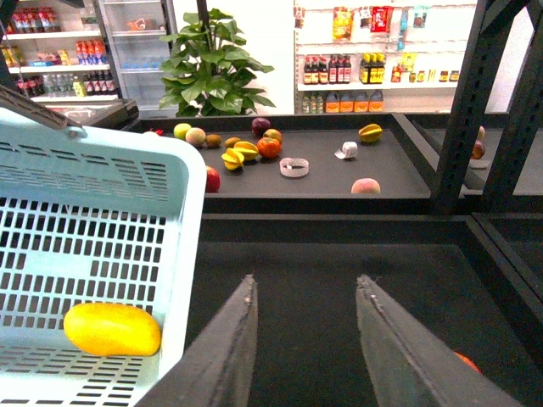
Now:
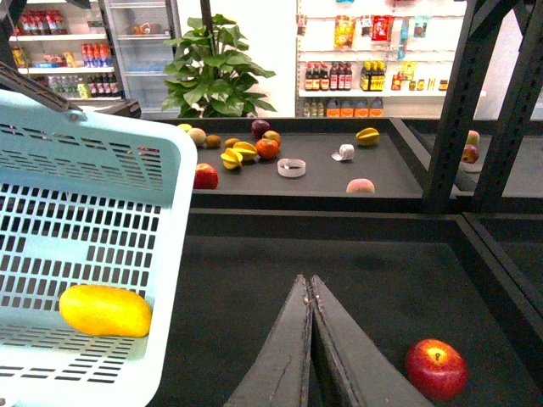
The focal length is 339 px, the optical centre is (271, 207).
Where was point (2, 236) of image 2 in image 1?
[2, 253]
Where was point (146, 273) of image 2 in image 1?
[153, 287]
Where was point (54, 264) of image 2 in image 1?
[57, 281]
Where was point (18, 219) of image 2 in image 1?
[17, 234]
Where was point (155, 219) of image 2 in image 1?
[160, 230]
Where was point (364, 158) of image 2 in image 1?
[367, 156]
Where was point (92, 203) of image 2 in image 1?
[94, 215]
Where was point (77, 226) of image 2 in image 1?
[79, 240]
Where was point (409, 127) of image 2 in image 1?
[412, 123]
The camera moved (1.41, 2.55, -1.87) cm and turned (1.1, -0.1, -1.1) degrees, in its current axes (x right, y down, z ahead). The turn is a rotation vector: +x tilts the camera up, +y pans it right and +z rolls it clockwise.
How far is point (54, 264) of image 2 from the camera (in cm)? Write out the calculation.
In image 1: (57, 281)
Lens distortion: small
Corrected for the turn = (57, 281) rotated by (-1.1, 0.1, 1.1) degrees = (55, 284)
Parallax in y = 284 - 264 = 20 px
Pixels from centre = 284 - 207 = 77 px
Depth = (focal length * move down - pixels from centre * move ahead) / parallax = (339 * 2.55 - 77 * (-1.87)) / 20 = (864.45 - (-143.99)) / 20 = 1008.44 / 20 = 50.4 cm
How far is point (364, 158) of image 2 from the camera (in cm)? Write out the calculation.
In image 1: (367, 156)
Lens distortion: small
Corrected for the turn = (367, 156) rotated by (-1.1, 0.1, 1.1) degrees = (368, 164)
Parallax in y = 164 - 158 = 6 px, too small to triangulate
Depth by eye ≈ 123.7 cm
